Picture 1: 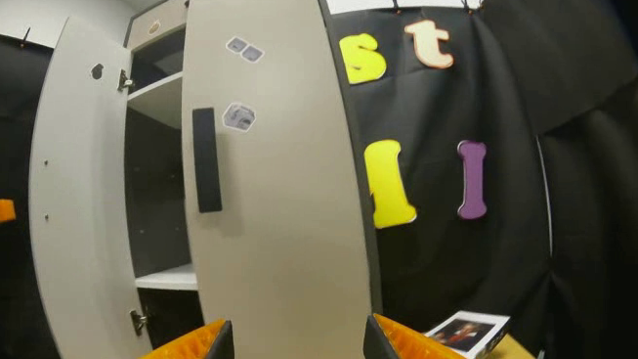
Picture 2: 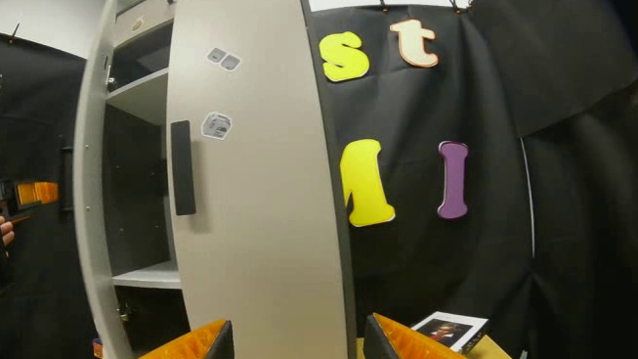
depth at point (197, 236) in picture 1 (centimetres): 32.4
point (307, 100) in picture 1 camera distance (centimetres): 39.5
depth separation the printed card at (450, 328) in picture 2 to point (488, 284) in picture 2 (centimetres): 39.3
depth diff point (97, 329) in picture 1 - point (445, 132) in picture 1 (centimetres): -58.8
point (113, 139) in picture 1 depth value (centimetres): 51.6
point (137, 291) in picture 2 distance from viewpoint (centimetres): 54.0
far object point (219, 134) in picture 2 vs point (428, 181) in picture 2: point (428, 181) in picture 2
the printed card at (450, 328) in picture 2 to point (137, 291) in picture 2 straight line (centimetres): 71.8
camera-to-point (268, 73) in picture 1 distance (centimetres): 38.5
